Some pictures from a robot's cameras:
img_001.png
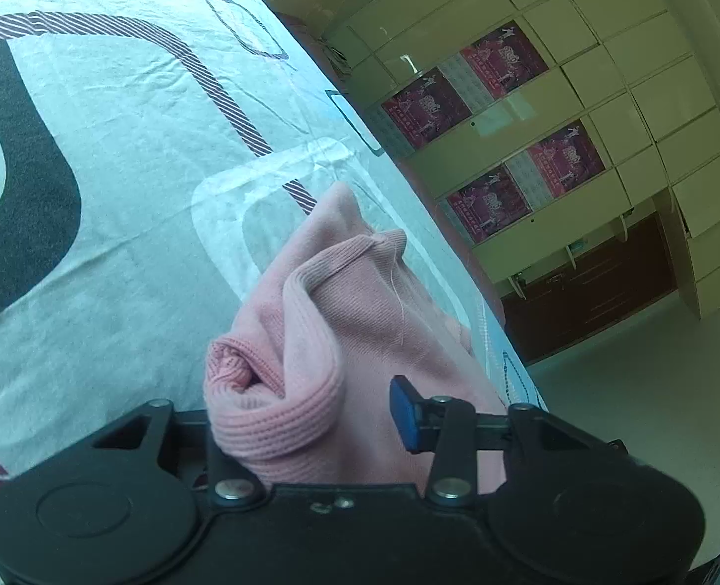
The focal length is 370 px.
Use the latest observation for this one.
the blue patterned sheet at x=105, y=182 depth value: 11.4 centimetres
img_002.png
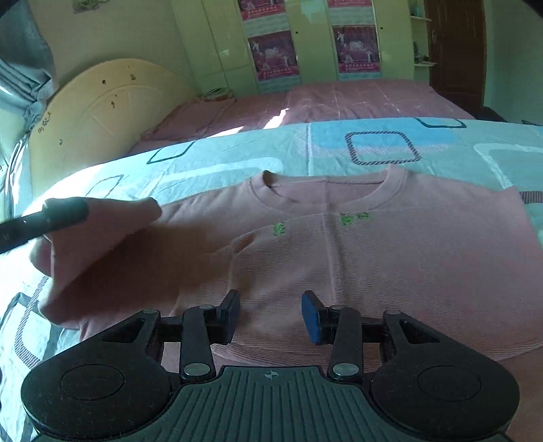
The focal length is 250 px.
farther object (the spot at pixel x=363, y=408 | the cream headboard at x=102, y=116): the cream headboard at x=102, y=116
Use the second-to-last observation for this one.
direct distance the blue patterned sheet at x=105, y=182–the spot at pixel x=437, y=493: 14.8 centimetres
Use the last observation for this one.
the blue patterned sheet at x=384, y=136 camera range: 37.0 centimetres
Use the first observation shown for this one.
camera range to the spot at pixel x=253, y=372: 10.8 centimetres
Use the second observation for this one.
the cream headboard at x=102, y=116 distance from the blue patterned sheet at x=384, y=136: 143.4 centimetres
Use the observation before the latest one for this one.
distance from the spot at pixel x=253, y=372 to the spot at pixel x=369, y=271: 10.1 centimetres
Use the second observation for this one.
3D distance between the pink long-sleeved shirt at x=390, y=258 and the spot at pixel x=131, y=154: 151.2 centimetres
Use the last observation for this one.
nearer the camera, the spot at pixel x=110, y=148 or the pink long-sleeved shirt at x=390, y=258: the pink long-sleeved shirt at x=390, y=258
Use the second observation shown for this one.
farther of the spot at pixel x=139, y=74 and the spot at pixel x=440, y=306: the spot at pixel x=139, y=74
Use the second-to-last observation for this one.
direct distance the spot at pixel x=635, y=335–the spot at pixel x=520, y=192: 192.5 centimetres
